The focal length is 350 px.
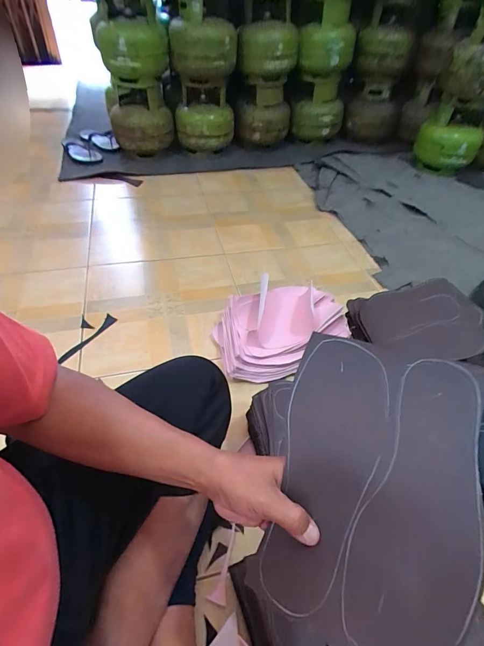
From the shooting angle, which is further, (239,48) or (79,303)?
(239,48)

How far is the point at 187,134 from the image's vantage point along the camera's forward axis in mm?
1513

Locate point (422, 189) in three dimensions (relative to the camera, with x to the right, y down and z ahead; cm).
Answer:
(70.9, -52.5, 138.7)

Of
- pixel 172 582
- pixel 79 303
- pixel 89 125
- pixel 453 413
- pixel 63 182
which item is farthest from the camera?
pixel 89 125

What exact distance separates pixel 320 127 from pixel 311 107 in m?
0.128

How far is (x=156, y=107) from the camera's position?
1.472m

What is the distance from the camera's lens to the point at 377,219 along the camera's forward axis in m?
1.237

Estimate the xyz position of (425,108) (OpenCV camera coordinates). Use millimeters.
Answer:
(808, -943, 1553)

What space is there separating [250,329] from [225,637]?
51.1 cm

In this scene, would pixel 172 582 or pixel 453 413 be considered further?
pixel 172 582

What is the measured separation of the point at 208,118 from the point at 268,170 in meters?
0.318

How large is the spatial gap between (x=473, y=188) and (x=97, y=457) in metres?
1.629

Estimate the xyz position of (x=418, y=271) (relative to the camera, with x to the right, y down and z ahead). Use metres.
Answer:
(0.527, -0.154, 1.056)

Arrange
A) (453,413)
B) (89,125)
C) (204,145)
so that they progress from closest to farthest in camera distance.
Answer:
(453,413) < (204,145) < (89,125)

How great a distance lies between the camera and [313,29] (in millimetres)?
1275

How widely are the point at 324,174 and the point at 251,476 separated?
1.401 m

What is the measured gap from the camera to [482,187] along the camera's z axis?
4.609ft

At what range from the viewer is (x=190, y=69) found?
1.473 metres

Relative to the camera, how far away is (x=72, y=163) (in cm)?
148.6

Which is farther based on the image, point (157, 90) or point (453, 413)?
point (157, 90)

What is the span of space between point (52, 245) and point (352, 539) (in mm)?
1129

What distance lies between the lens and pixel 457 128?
139.8 centimetres

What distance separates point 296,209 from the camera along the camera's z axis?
4.302 feet
